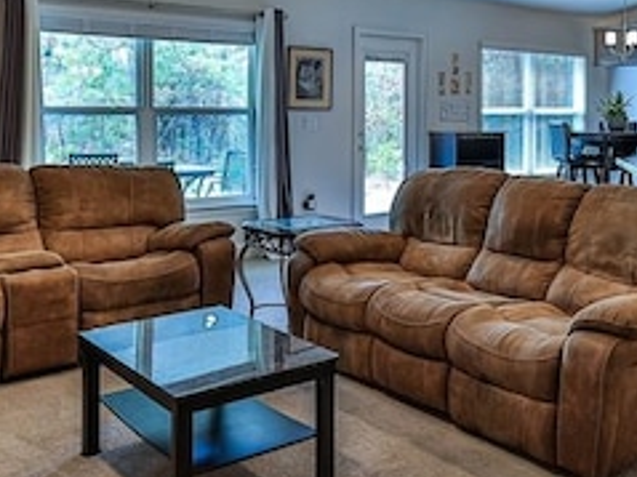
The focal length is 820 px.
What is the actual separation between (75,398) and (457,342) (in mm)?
1756

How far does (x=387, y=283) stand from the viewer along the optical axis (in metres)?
3.84

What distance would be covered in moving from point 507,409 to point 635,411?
48 cm

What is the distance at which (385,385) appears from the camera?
3705 millimetres

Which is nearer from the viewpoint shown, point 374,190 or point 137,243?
point 137,243

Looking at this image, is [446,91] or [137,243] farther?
[446,91]

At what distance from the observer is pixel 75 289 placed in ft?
14.5

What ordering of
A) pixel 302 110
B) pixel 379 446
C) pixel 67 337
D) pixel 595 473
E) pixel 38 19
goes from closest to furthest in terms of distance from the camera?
1. pixel 595 473
2. pixel 379 446
3. pixel 67 337
4. pixel 38 19
5. pixel 302 110

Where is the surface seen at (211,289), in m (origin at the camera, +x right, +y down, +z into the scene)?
(-0.54, 0.25, 4.82)

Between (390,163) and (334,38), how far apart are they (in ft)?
4.49

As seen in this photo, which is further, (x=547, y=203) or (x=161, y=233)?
(x=161, y=233)

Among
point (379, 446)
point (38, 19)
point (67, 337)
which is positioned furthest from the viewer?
point (38, 19)

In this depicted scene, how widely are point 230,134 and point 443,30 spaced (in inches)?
95.3

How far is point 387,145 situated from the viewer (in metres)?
7.83

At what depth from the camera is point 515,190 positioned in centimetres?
392

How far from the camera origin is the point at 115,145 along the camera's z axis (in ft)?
21.3

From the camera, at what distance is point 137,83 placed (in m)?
6.51

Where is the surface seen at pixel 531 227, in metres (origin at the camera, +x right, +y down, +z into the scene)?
(1.00, -0.04, 3.75)

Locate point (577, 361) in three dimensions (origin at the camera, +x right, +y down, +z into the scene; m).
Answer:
(0.87, 0.42, 2.71)

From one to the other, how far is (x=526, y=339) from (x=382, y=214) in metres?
4.92

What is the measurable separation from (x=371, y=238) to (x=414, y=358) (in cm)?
104

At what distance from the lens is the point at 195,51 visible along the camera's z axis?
6.72 m

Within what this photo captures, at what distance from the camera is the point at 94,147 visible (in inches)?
252
